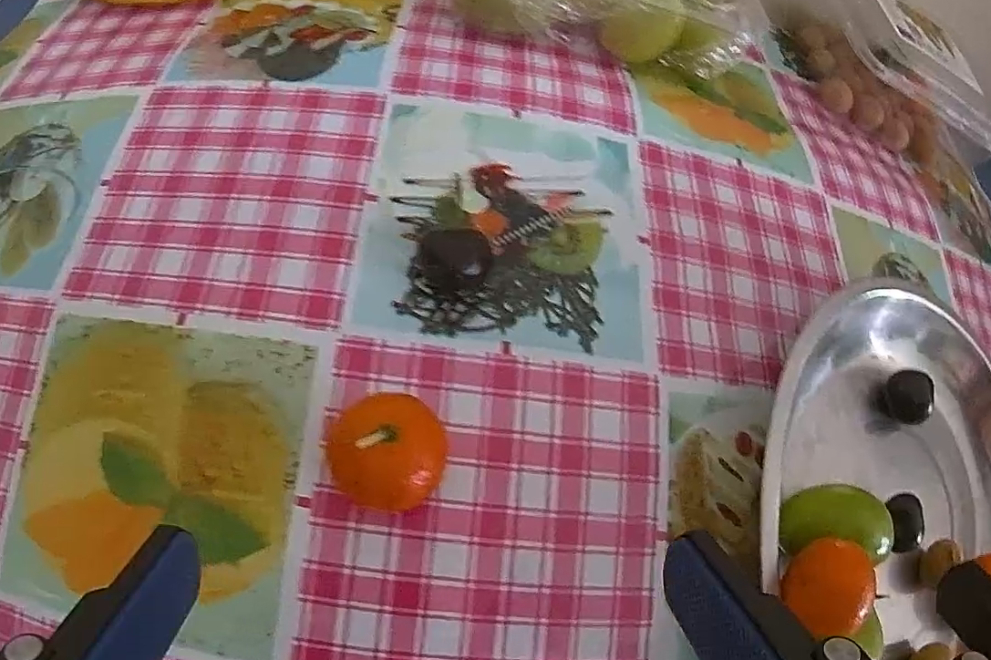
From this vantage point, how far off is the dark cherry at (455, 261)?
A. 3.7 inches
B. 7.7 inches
B
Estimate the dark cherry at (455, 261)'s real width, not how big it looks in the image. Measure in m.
0.027 meters.
